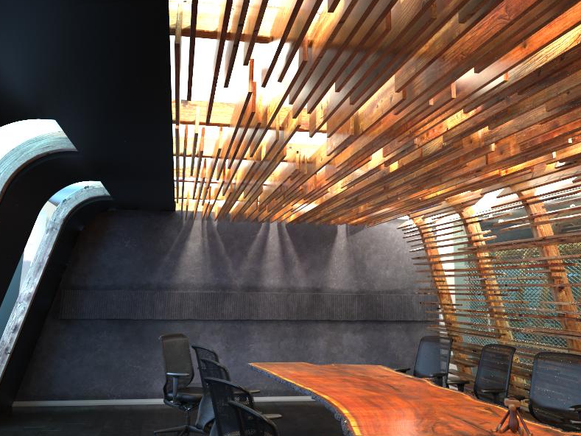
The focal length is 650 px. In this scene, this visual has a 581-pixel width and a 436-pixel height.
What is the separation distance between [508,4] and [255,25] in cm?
109

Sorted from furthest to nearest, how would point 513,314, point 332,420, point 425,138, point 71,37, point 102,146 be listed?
point 332,420, point 513,314, point 102,146, point 425,138, point 71,37

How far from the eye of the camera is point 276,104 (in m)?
4.02

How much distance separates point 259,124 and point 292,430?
18.7 ft

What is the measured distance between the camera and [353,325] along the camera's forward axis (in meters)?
11.6

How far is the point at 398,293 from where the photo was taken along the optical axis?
1182cm

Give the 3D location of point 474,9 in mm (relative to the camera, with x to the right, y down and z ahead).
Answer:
(735, -827, 2462)

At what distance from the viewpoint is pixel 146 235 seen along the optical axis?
36.7 feet

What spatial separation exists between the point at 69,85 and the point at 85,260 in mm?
7342

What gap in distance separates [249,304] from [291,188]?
4229 millimetres

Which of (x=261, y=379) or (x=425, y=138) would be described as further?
(x=261, y=379)

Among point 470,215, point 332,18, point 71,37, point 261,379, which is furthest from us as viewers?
point 261,379

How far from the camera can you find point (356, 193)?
25.1 feet

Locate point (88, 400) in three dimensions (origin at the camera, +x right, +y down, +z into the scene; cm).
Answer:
(-315, 281, 1081)

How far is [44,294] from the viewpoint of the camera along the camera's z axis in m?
9.89

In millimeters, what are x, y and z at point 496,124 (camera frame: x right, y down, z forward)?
(1407, -634, 4310)

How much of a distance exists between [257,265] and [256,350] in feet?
4.55

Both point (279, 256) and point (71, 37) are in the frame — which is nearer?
point (71, 37)

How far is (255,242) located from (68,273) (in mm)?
3085

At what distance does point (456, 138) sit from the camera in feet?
15.8

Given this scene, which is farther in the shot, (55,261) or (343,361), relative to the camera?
(343,361)

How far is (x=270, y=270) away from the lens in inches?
452

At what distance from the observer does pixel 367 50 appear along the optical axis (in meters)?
2.98
